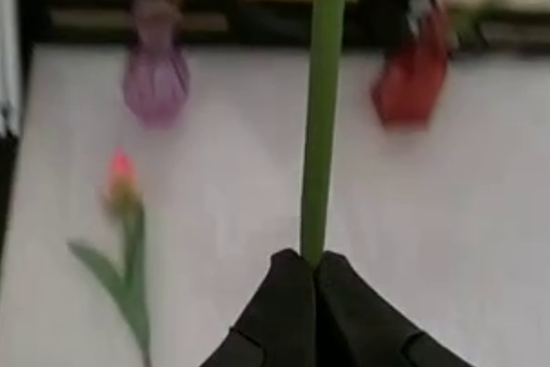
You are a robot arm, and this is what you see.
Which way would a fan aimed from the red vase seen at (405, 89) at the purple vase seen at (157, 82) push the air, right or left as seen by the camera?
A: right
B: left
B
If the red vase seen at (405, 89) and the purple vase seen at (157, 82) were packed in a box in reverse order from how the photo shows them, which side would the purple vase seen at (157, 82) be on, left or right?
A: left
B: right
B
